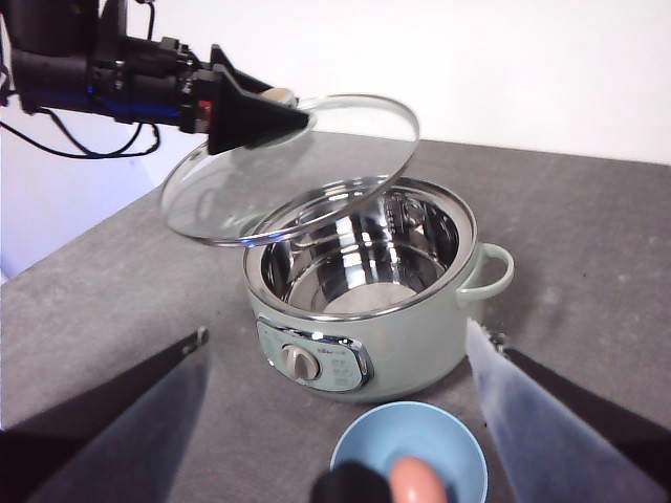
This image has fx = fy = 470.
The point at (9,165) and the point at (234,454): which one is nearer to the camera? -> the point at (234,454)
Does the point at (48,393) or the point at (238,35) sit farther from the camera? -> the point at (238,35)
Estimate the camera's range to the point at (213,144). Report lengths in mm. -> 378 mm
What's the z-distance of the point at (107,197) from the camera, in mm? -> 1447 mm
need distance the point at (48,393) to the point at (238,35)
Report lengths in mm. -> 769 mm
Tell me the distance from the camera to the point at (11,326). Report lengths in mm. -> 671 mm
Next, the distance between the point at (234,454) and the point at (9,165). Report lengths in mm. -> 1177 mm
